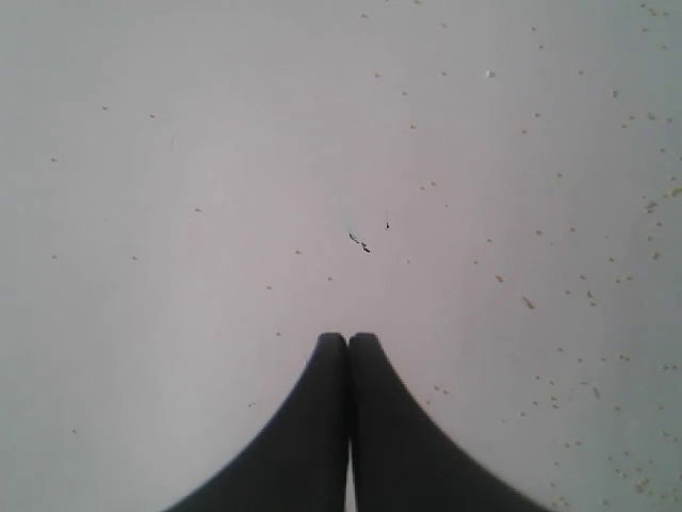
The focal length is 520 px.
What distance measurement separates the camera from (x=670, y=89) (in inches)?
10.03

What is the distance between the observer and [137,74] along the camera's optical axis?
0.273 metres

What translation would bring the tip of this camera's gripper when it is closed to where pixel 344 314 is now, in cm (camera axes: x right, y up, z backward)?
(0.1, -1.0, -14.9)

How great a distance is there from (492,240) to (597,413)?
0.324ft

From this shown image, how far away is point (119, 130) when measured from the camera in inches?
10.79

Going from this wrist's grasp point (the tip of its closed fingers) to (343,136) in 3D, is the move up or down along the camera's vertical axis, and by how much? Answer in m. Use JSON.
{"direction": "up", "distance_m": 0.081}

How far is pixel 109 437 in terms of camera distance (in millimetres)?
279

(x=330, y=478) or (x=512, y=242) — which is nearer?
(x=330, y=478)

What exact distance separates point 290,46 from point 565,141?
5.70 inches

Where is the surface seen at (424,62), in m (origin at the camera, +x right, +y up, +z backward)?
(0.043, 0.085, -0.263)

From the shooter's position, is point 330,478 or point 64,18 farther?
point 64,18

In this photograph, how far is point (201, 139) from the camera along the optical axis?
0.890 ft

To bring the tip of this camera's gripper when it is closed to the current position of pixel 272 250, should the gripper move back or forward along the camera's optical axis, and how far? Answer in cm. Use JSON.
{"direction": "forward", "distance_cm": 15.1}

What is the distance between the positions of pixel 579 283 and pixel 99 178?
249mm

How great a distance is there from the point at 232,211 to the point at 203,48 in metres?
0.085

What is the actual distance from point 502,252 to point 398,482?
0.213 m

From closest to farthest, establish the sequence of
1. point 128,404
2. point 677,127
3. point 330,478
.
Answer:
point 330,478, point 677,127, point 128,404

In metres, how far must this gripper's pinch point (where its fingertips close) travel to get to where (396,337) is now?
0.152

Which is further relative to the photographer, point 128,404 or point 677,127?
point 128,404

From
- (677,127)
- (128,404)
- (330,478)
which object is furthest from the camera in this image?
(128,404)

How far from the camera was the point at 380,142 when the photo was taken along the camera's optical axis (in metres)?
0.265

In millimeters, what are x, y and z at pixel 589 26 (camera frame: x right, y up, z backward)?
(122, 100, -257)

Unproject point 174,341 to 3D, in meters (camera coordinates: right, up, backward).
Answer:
(-0.086, -0.057, -0.275)

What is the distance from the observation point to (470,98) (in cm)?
26.2

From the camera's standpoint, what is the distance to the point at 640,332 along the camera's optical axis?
259mm

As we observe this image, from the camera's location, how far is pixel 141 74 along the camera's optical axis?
27.3 cm

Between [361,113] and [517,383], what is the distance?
156 millimetres
